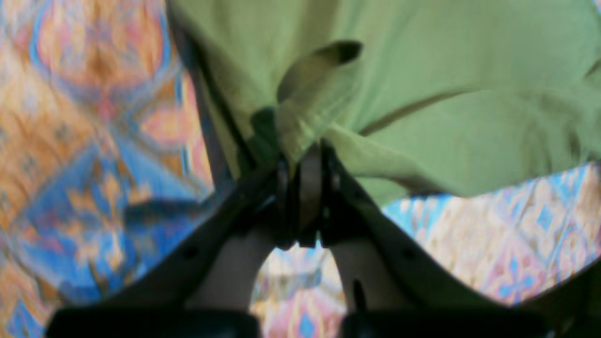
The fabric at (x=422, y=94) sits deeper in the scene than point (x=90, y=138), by 2.4in.
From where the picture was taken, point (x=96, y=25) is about 6.8in away.
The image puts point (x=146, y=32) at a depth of 7.1in.
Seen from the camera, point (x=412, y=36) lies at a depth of 8.8in.
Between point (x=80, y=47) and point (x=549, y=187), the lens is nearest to point (x=80, y=47).
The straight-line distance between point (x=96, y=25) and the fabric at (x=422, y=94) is 10.1in.
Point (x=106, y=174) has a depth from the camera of 6.7in.
